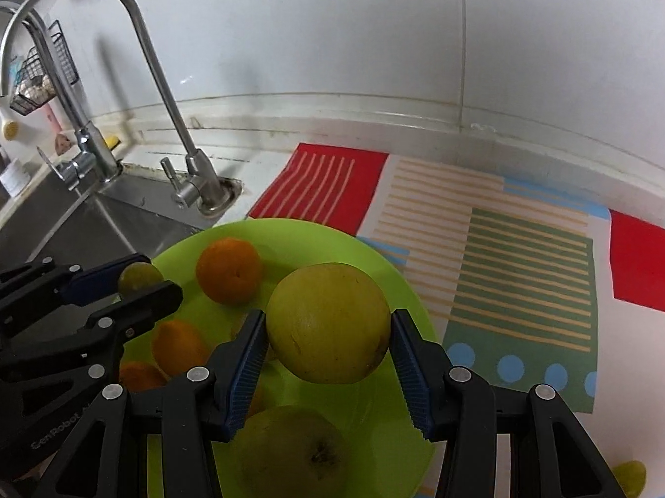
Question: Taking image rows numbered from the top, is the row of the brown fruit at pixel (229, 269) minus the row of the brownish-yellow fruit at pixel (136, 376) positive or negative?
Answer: Negative

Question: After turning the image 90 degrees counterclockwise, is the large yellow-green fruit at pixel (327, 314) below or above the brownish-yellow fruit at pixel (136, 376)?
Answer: Above

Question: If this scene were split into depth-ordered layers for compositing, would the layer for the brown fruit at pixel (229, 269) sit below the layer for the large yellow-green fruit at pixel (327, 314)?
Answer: Yes

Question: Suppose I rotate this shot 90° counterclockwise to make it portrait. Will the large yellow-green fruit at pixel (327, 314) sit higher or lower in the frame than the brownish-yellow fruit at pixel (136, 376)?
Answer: Higher

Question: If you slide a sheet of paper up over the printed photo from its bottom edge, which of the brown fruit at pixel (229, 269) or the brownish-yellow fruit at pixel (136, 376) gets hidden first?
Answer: The brownish-yellow fruit

